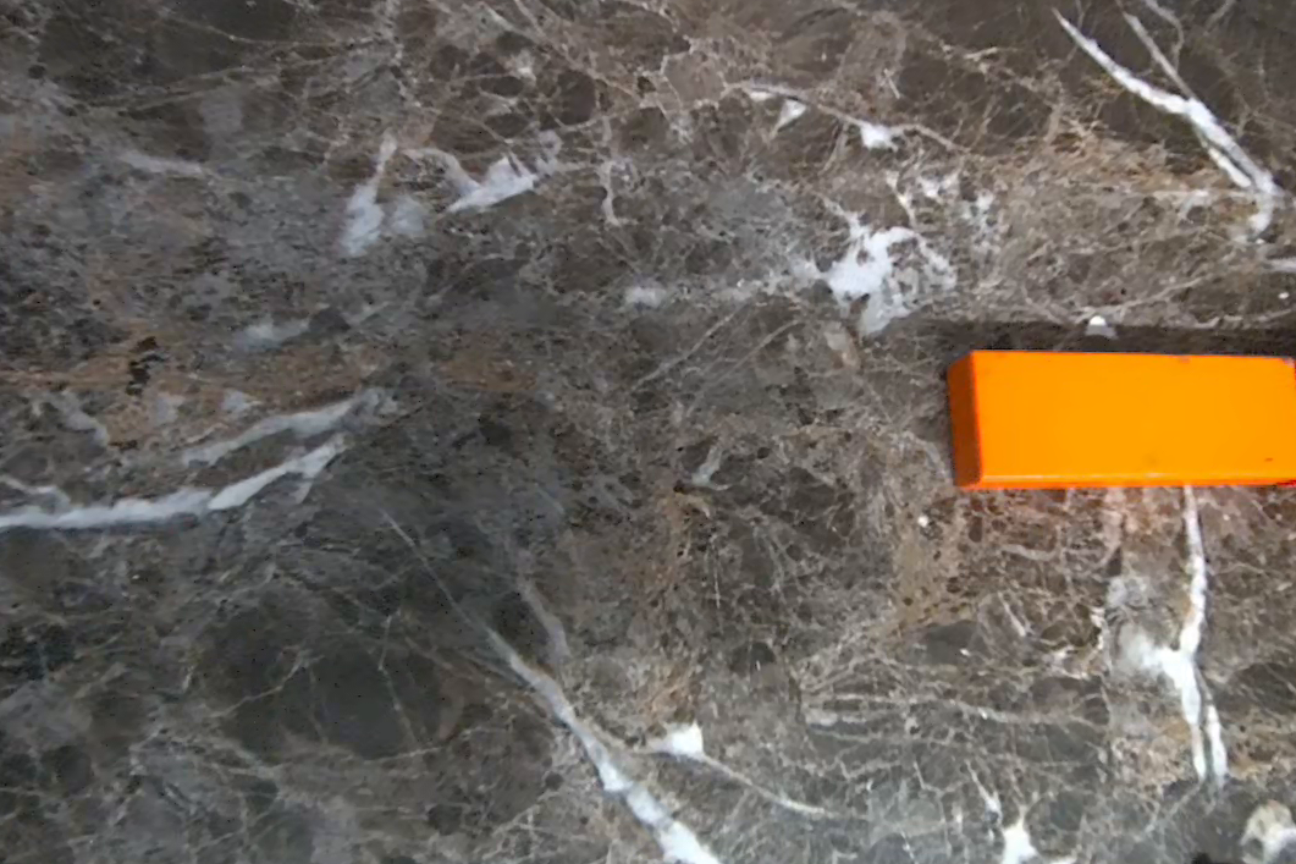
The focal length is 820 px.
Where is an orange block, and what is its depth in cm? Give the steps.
Pixel: (1062, 419)
Edges: (1128, 353), (1130, 485)
Apparent size = sqrt((1130 - 1128)^2 + (485 - 353)^2) = 132 px
Real size ≈ 3.0 cm
Distance = focal length * real size / apparent size = 820 * 3.0 / 132 = 18.6 cm
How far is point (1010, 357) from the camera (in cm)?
19.2
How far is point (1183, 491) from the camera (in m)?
0.21
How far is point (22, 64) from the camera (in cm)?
17.4
